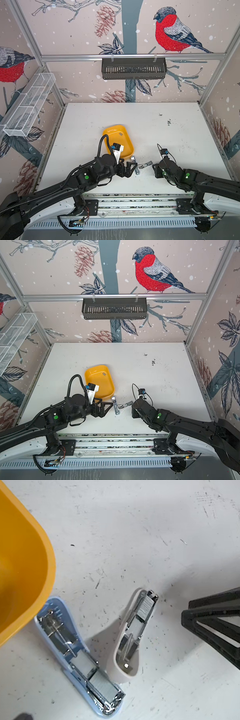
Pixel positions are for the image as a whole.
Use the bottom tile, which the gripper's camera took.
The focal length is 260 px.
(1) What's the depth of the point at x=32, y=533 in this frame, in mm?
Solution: 197 mm
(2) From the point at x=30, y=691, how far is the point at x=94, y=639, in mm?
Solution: 65 mm
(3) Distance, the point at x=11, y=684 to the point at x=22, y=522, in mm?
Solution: 115 mm
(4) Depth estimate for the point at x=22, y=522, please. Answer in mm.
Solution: 198 mm
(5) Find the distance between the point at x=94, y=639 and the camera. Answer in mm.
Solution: 260 mm
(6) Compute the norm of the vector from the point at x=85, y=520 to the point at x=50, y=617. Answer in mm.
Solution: 126 mm
